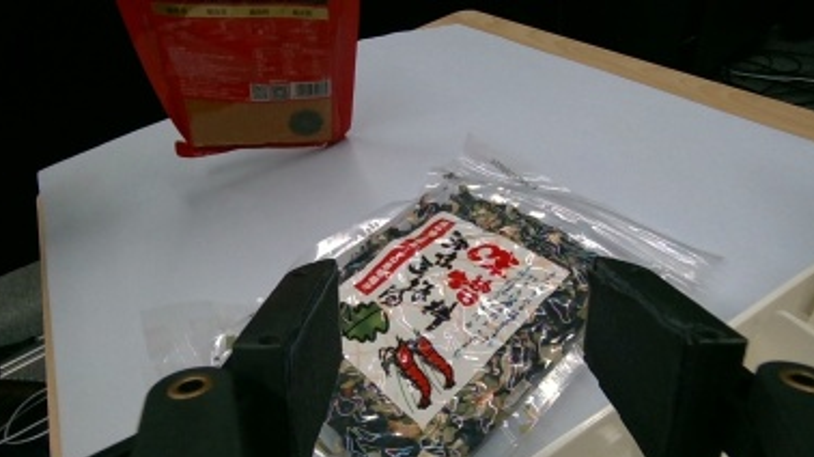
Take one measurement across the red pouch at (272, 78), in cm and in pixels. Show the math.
Physical size ~ 15.2 cm
Opposite edges: (149, 78), (354, 78)
Size in the image = 354 - 149 = 205 px
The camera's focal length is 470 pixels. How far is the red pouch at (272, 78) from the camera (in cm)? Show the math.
Distance = focal length * physical size / size in the image = 470 * 15.2 / 205 = 34.8 cm
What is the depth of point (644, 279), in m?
0.088
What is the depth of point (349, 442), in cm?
21.6
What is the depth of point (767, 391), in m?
0.062
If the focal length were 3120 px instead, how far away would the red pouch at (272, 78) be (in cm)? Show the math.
Distance = focal length * physical size / size in the image = 3120 * 15.2 / 205 = 231.3 cm
